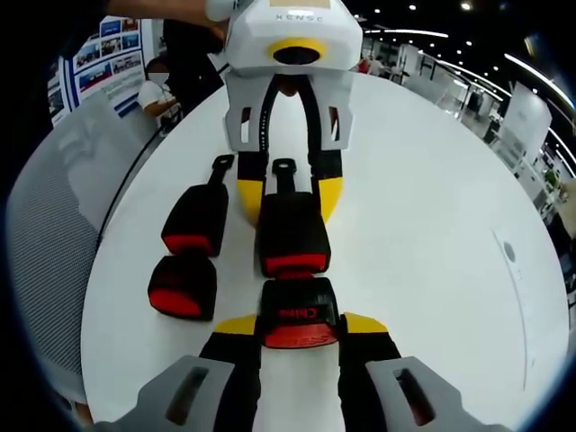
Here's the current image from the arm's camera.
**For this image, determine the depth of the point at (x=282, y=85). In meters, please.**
The camera is 0.124 meters from the point at (x=282, y=85).

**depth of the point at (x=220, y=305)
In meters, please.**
0.132 meters.

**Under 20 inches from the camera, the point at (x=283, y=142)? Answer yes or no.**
yes

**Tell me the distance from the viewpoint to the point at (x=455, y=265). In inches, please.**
Somewhere near 6.1 inches.

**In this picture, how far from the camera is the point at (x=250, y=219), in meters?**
The depth is 0.183 meters.

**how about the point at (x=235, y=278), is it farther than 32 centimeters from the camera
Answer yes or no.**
no

